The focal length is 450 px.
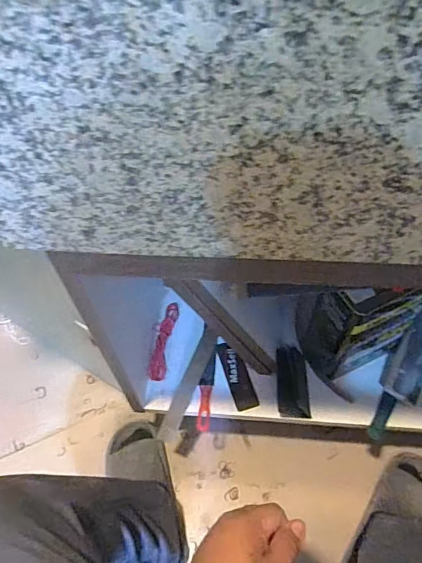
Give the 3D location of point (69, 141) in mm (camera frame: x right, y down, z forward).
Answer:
(-87, -86, 276)

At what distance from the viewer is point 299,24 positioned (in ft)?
0.684

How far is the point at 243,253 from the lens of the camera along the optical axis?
352 mm

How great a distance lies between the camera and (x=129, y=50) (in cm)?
22.6

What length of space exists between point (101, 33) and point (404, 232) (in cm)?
23.3

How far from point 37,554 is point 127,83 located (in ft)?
1.291

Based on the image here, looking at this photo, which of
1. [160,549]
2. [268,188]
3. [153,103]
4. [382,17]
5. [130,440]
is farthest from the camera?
[130,440]

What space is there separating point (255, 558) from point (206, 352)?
467 millimetres

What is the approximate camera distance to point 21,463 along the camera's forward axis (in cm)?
90.0

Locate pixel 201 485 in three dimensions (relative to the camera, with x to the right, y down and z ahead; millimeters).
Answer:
(-18, 393, 867)

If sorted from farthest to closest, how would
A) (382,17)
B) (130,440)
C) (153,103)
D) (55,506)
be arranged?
(130,440) > (55,506) > (153,103) > (382,17)

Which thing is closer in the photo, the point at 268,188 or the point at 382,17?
the point at 382,17

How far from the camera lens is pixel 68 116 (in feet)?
0.855

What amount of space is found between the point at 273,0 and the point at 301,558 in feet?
2.859

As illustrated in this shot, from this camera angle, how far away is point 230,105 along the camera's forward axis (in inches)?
9.71

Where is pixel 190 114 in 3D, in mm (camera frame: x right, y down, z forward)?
(-12, -95, 253)

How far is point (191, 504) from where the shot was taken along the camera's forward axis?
0.852m

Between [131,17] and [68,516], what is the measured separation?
469 millimetres

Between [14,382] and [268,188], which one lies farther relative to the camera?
[14,382]

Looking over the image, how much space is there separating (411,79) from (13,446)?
991 millimetres

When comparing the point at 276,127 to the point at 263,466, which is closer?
the point at 276,127

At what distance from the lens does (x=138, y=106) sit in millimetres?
252

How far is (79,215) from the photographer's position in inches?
13.12
